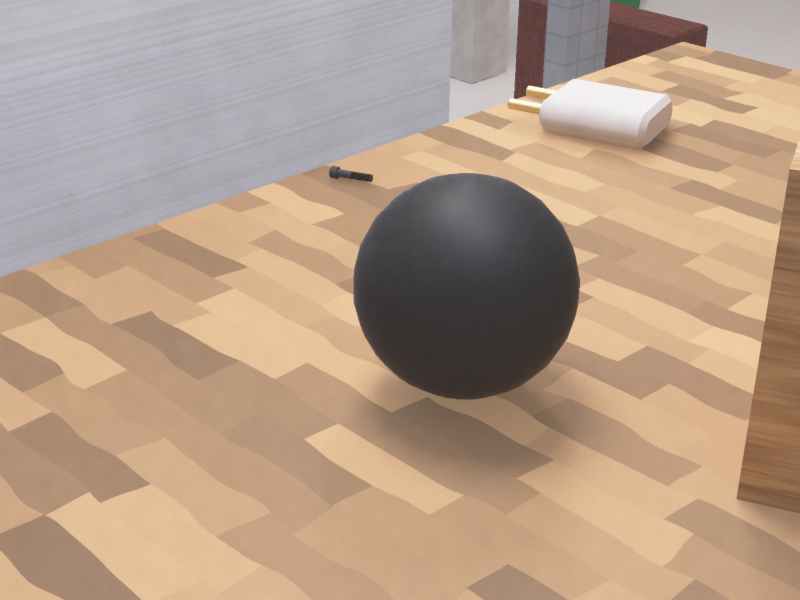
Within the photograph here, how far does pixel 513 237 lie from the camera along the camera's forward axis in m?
0.322

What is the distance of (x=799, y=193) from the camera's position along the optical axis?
277mm

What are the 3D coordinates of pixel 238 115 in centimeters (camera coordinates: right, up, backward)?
(-8.5, 9.7, -68.7)

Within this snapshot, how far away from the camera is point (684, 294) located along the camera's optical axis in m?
0.411

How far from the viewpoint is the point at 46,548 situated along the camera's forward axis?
29.6 centimetres

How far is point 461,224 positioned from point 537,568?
8.6 centimetres

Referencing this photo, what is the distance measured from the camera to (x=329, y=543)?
11.77 inches

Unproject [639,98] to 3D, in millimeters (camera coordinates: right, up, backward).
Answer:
(98, 82, -531)

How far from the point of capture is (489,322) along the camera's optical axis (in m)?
0.319

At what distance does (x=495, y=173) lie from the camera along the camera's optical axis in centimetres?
49.8

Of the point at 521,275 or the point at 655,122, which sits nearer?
the point at 521,275

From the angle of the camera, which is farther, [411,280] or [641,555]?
[411,280]

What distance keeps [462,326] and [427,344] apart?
0.011 meters

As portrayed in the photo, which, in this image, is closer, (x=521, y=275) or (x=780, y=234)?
(x=780, y=234)

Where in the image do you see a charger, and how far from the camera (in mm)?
[600,112], 520 mm

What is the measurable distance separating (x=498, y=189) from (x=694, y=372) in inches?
3.32

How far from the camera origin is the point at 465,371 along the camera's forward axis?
32.7 centimetres

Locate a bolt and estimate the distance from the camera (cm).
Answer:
[349, 174], 48.7 cm

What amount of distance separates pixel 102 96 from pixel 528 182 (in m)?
0.238
